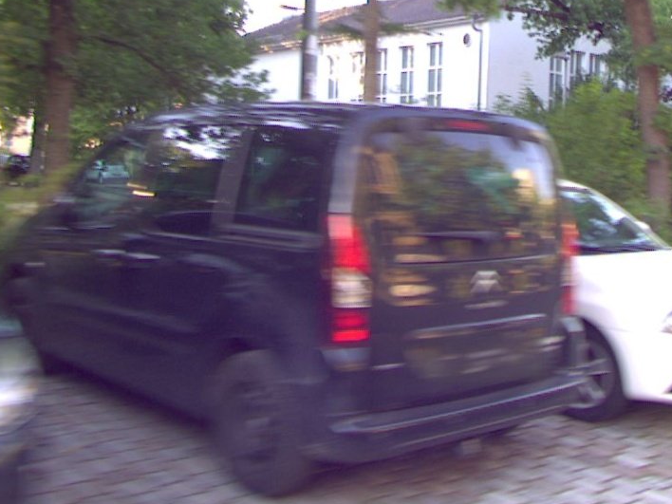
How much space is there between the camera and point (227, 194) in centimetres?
450

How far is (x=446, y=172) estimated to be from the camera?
14.1 ft

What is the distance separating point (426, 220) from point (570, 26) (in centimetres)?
2951

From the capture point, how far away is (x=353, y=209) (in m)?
3.94

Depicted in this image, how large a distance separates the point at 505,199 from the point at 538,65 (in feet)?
108

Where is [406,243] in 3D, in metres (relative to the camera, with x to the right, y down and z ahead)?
(0.31, -0.04, 4.09)

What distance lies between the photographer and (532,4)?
28686mm

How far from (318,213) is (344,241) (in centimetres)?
17

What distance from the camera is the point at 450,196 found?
4125 millimetres

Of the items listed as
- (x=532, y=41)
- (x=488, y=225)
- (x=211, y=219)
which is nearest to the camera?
(x=488, y=225)

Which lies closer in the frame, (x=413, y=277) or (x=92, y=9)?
(x=413, y=277)

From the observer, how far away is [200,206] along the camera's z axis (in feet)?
15.4

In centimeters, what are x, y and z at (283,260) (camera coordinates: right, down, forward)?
(-22, 3, 412)

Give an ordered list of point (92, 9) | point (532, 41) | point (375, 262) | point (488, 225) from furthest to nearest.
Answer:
point (532, 41) → point (92, 9) → point (488, 225) → point (375, 262)

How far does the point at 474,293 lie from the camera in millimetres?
4257

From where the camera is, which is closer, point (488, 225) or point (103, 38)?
point (488, 225)

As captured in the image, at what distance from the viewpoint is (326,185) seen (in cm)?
401

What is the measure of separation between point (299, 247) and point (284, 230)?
0.42ft

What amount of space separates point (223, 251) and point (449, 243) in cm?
106

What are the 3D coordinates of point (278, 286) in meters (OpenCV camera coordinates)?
(-0.24, 0.14, 4.13)

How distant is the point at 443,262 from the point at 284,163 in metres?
0.84

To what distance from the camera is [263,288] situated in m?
4.19

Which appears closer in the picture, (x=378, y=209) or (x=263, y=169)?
(x=378, y=209)
